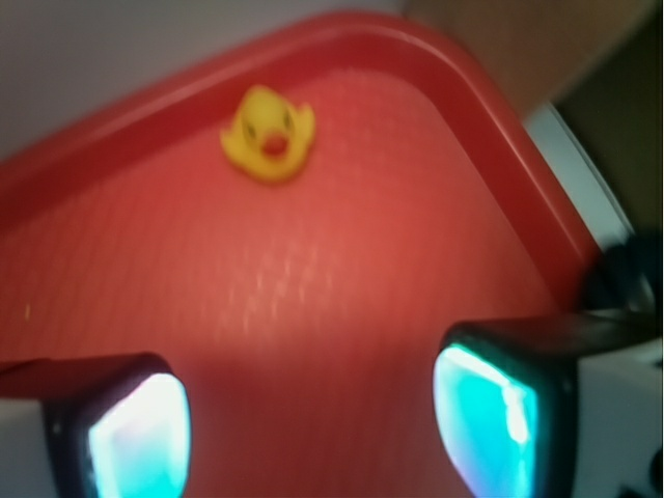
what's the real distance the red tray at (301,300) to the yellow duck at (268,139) 59 mm
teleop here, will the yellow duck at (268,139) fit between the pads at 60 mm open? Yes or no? Yes
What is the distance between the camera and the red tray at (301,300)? 128 mm
